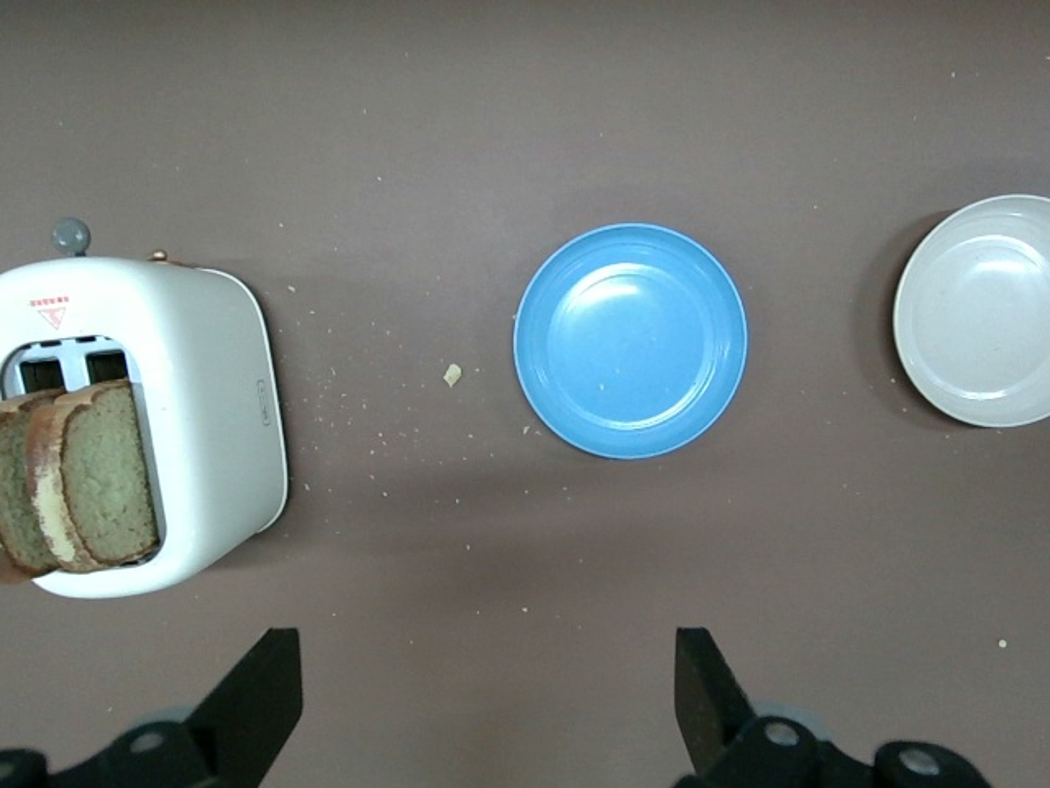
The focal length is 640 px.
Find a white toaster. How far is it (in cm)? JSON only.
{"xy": [173, 327], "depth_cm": 40.9}
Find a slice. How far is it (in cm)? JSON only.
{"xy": [89, 483], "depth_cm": 35.9}
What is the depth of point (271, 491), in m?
0.525
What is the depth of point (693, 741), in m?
0.132
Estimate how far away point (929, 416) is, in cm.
57.4
